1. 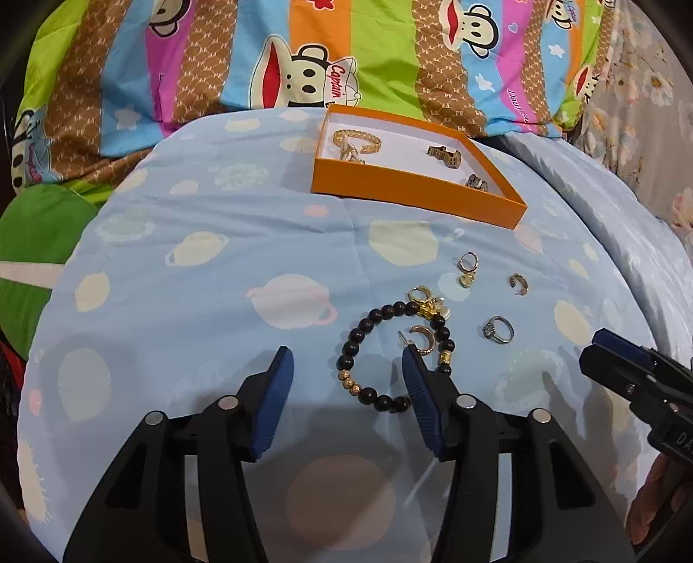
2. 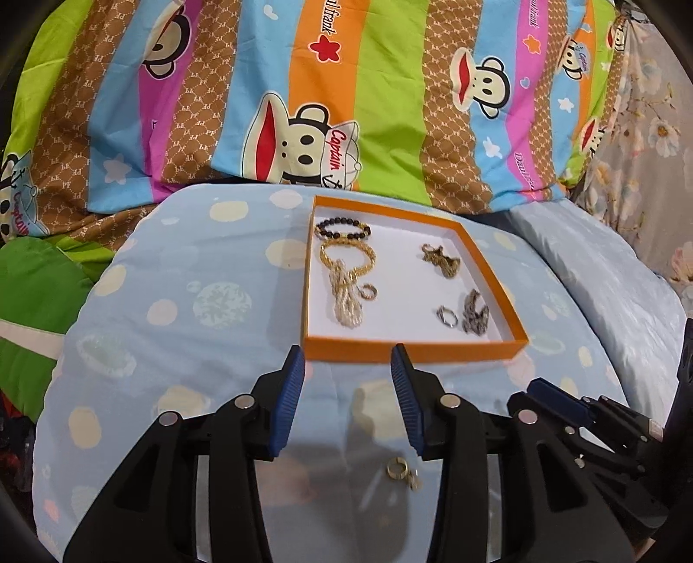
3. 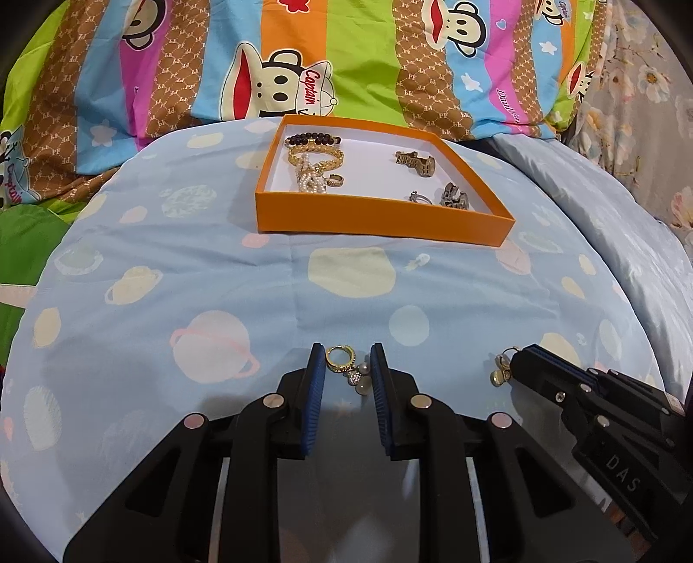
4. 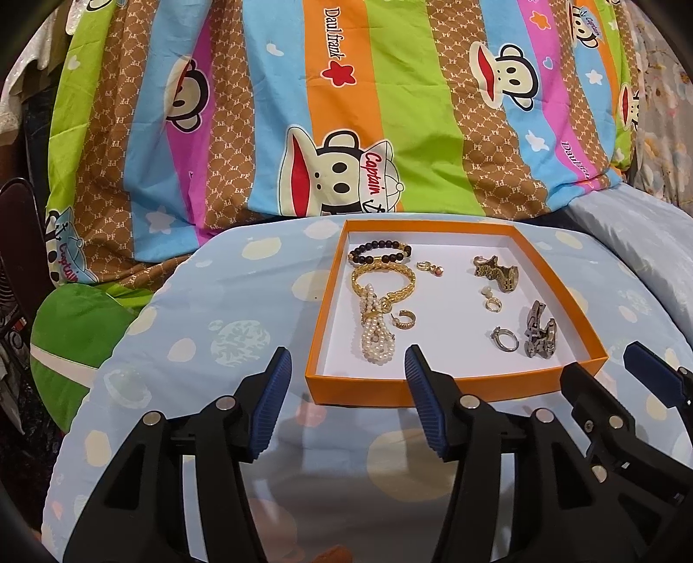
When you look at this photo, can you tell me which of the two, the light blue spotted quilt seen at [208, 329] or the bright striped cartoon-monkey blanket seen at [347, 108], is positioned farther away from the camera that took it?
The bright striped cartoon-monkey blanket
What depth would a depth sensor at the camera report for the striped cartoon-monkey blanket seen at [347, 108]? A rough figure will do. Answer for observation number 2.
41 cm
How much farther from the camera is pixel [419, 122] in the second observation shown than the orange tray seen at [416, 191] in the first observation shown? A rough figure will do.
24 cm
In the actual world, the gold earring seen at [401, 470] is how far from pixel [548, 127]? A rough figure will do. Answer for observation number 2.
95 cm
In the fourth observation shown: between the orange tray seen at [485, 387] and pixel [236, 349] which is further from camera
Pixel [236, 349]
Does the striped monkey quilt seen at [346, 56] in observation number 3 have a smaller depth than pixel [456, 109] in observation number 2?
Yes
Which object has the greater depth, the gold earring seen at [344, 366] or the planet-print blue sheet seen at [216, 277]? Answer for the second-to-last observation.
The planet-print blue sheet
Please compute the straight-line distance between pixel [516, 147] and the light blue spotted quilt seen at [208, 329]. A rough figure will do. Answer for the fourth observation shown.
60 cm
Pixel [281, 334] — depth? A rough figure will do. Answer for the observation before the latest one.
13 cm
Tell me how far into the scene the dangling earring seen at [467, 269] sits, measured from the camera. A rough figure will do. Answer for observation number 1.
18 cm
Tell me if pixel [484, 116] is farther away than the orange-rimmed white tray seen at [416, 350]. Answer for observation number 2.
Yes
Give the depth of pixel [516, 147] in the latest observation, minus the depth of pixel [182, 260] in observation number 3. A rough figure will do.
26 cm
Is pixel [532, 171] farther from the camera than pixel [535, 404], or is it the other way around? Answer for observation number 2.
Pixel [532, 171]
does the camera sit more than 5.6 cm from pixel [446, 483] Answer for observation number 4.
Yes
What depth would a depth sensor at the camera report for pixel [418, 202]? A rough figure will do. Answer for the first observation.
21 cm
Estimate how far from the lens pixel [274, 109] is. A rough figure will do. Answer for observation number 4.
39 cm
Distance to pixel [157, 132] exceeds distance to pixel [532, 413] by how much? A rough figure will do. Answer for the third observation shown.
24 cm
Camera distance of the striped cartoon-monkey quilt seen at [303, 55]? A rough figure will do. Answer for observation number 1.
36 cm
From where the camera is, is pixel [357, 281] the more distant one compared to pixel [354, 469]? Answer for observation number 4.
Yes
